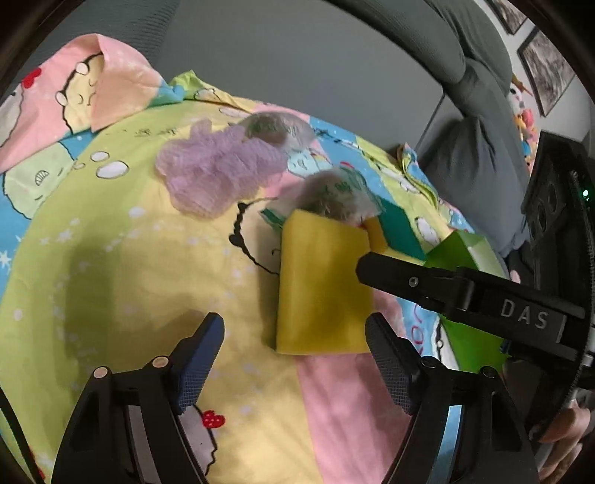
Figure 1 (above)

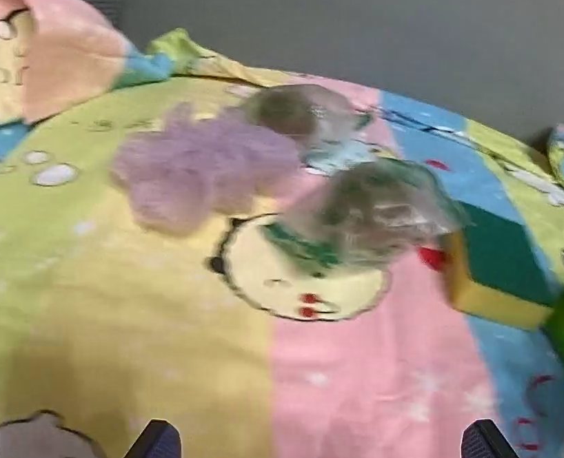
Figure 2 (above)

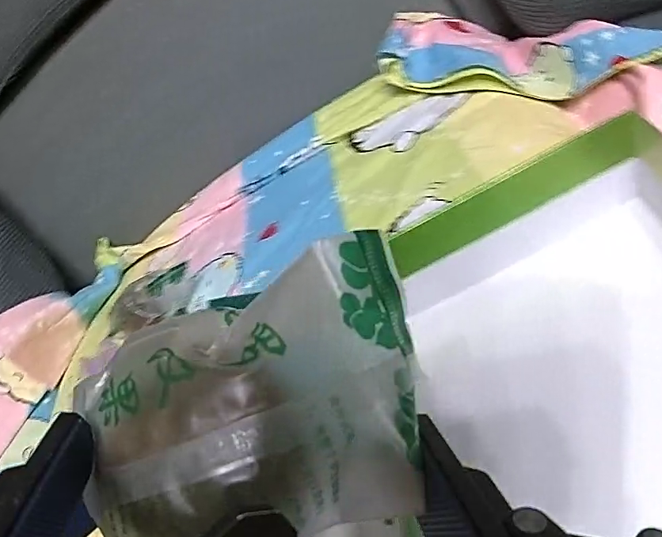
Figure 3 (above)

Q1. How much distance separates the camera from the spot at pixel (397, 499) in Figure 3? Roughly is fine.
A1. The range from the camera to the spot at pixel (397, 499) in Figure 3 is 100 mm.

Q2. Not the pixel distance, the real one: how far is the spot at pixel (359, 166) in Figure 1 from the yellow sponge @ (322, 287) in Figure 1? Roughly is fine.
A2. In the real scene, the spot at pixel (359, 166) in Figure 1 and the yellow sponge @ (322, 287) in Figure 1 are separated by 331 mm, point to point.

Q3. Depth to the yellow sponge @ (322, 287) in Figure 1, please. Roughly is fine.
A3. Seen from the camera, the yellow sponge @ (322, 287) in Figure 1 lies at a depth of 139 mm.

